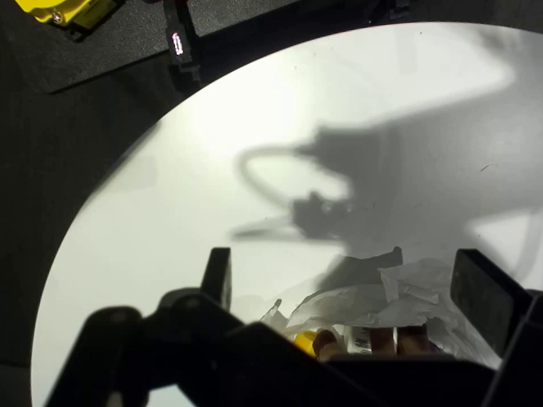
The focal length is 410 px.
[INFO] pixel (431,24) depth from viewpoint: 44.9cm
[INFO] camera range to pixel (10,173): 130.9cm
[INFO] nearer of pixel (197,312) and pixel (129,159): Pixel (197,312)
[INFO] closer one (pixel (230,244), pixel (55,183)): Pixel (230,244)
